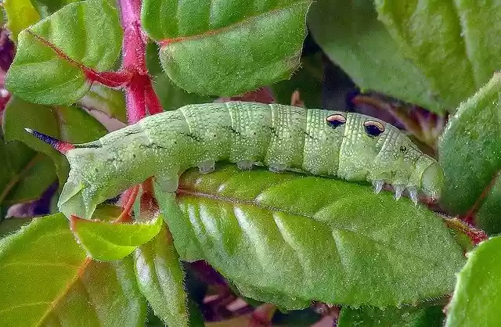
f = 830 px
- the green leaf located at x=311, y=238 size along longest axis: 4.1 cm
- the green leaf located at x=311, y=238 depth estimate: 11.1 cm
- the green leaf located at x=311, y=238_width: 1.7 cm
